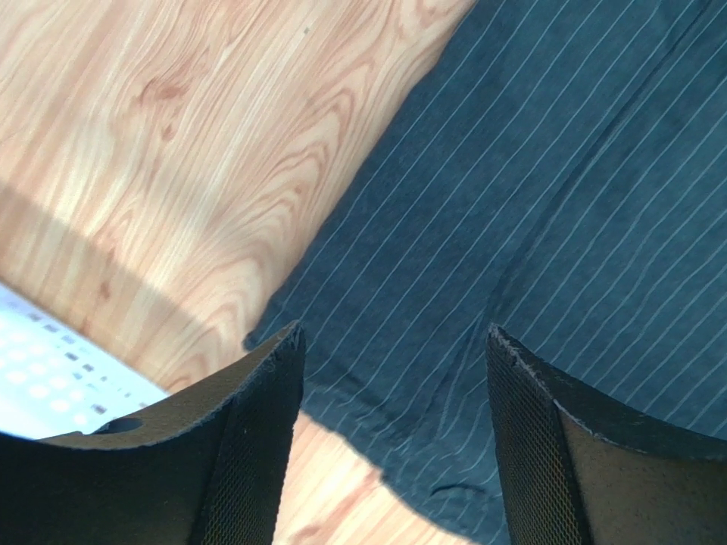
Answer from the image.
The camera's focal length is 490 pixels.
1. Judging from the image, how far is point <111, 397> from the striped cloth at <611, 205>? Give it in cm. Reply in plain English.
Taking depth into account, point <111, 397> and the striped cloth at <611, 205> are 27.8 centimeters apart.
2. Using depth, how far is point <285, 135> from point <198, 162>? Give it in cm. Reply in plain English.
The segment joining point <285, 135> and point <198, 162> has a length of 4.9 centimeters.
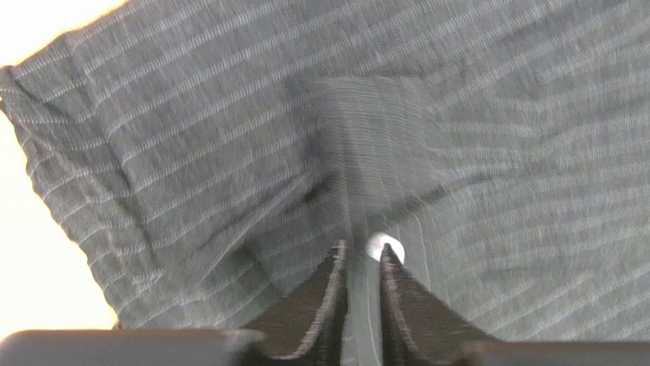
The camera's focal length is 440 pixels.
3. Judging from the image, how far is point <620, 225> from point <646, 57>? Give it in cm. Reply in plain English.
Taking depth into account, point <620, 225> and point <646, 57> are 8.1 centimeters apart.
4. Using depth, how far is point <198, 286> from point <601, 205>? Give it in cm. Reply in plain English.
The segment joining point <198, 286> and point <601, 205> has a length of 19.6 centimeters.
